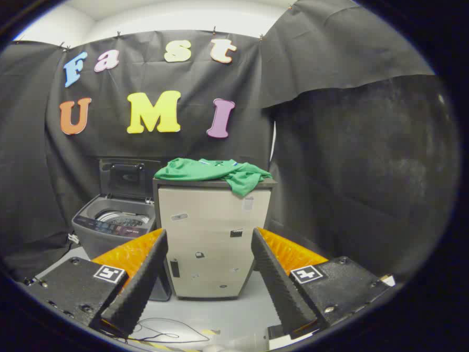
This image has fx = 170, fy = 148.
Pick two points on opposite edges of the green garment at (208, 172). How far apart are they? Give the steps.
Real size ≈ 31.3 cm
Edges: (167, 163), (258, 183)
Size in pixels = √((258 − 167)² + (183 − 163)²) = 93 px
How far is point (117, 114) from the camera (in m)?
0.972
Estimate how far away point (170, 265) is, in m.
0.626
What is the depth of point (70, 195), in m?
1.001
